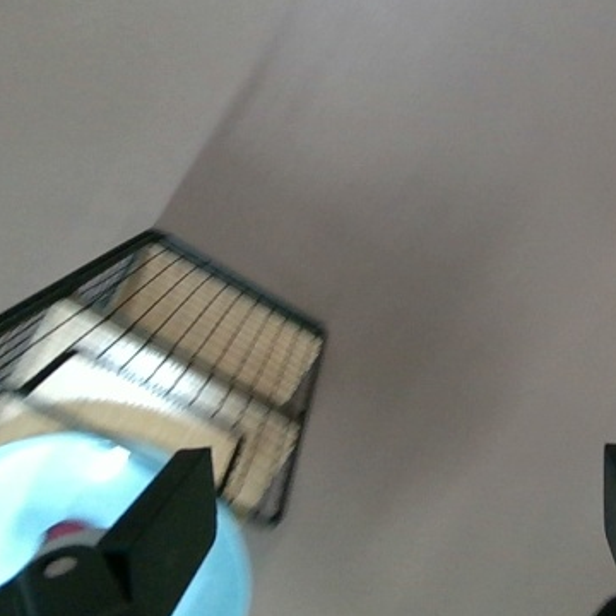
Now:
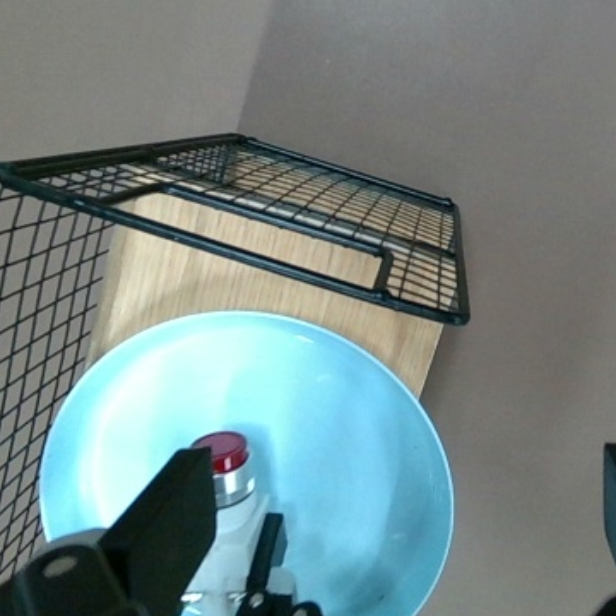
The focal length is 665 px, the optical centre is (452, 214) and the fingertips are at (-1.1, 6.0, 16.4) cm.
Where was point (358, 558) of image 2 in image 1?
out of view
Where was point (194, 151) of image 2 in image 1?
[111, 267]
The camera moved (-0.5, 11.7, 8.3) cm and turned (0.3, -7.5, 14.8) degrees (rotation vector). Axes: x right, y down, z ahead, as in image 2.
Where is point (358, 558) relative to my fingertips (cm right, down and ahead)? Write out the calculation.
Match in image 1: out of view, so can't triangulate
Depth by eye ≈ 31.6 cm
Right of the camera ≈ -4.5 cm
Down from the camera ≈ 16.5 cm
From the fingertips = (right, down, depth) − fingertips = (-4.5, 16.5, 31.6) − (-1.1, 6.0, 16.4) = (-3.4, 10.5, 15.2) cm
Between the fingers? no
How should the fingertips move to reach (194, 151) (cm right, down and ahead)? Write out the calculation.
Match in image 1: (111, 267)
Lens distortion: small
With the camera's turn undone = (111, 267) rotated by (-0.3, 7.5, -14.8) degrees = (237, 338)
Parallax in y = 338 − 151 = 187 px
Pixels from centre = 338 − 214 = 124 px
Depth = (focal length × move down − pixels from centre × move ahead) ÷ parallax = (665 × 11.7 − 124 × 8.3) ÷ 187 = (7780.5 − 1029.2) ÷ 187 = 6751.3 ÷ 187 = 36.1 cm
Right of the camera = (x − centre x) × depth ÷ focal length = (194 − 452) × 36.1 ÷ 665 = -14.0 cm
Down from the camera = (y − centre y) × depth ÷ focal length = (151 − 214) × 36.1 ÷ 665 = -3.4 cm
From the fingertips = (right, down, depth) − fingertips = (-14.0, -3.4, 36.1) − (-1.1, 6.0, 16.4) = (-12.9, -9.4, 19.7) cm
Between the fingers? no
